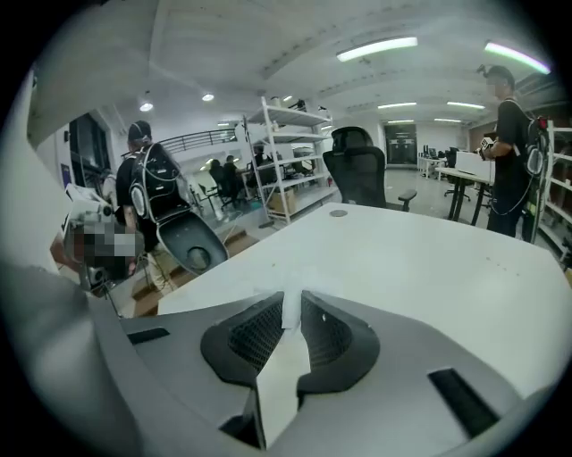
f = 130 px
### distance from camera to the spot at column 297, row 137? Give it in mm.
2093 mm

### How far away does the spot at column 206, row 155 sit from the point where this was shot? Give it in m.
4.394 m

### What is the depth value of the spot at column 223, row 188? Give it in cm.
284.7 cm

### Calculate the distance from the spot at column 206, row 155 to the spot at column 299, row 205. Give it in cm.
463.4 cm

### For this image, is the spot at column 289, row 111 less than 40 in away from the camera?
no

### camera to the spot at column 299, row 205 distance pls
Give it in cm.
251.9 cm

